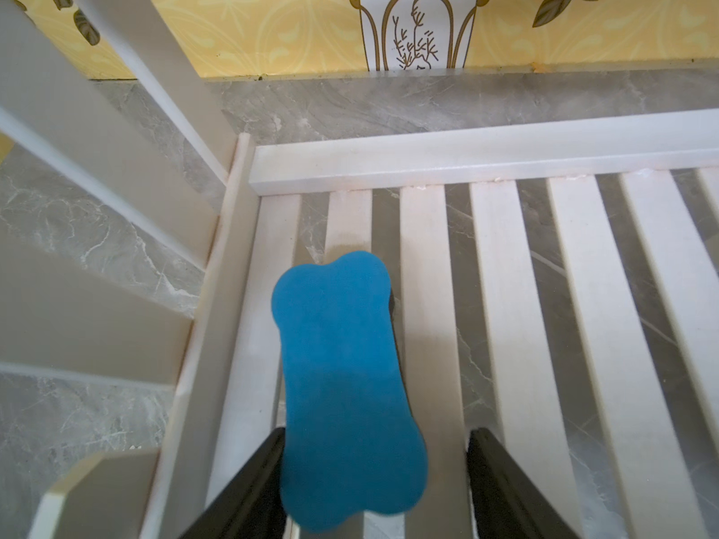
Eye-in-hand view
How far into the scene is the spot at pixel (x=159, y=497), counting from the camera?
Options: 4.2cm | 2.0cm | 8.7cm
8.7cm
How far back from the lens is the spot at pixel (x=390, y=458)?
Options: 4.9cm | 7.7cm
7.7cm
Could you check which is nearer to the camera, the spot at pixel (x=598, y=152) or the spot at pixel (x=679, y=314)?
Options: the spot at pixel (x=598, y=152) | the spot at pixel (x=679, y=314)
the spot at pixel (x=679, y=314)
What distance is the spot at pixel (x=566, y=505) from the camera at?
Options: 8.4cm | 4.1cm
8.4cm
